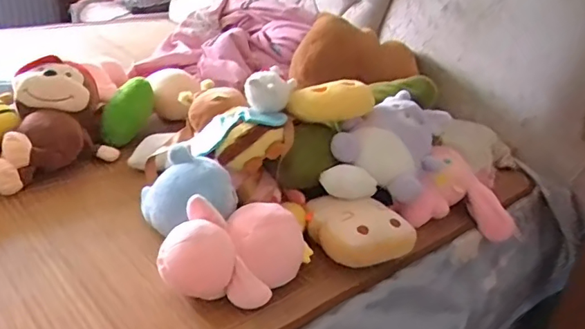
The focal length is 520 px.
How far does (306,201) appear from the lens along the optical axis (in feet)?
3.08

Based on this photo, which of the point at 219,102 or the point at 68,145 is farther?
the point at 68,145

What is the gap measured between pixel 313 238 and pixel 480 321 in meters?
0.49

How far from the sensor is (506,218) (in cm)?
105.4

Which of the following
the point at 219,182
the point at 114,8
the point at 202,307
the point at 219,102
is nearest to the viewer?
the point at 202,307

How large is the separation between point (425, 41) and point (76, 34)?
1.27 m

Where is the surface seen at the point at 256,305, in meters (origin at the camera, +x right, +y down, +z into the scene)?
(-0.052, 0.205, 0.753)

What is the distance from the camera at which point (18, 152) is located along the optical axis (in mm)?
991

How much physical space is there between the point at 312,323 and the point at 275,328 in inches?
2.66

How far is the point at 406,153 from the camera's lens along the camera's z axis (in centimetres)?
92.2

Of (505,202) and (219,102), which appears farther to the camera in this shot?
(505,202)

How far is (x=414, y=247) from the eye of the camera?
2.939 feet

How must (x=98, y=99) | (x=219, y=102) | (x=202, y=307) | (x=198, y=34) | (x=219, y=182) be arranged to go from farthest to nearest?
(x=198, y=34) > (x=98, y=99) > (x=219, y=102) > (x=219, y=182) > (x=202, y=307)

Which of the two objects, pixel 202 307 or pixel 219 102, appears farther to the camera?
pixel 219 102

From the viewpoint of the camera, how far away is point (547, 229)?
120.7 cm

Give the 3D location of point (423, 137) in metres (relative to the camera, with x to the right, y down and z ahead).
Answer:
(0.255, -0.053, 1.002)

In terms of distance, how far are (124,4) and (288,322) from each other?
2.26 m

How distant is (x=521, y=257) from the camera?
111.4cm

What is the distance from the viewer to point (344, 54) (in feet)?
4.29

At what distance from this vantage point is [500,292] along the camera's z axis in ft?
3.59

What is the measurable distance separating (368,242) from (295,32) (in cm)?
88.3

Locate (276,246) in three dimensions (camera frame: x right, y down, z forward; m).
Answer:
(-0.025, 0.126, 0.795)

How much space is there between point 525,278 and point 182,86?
35.80 inches
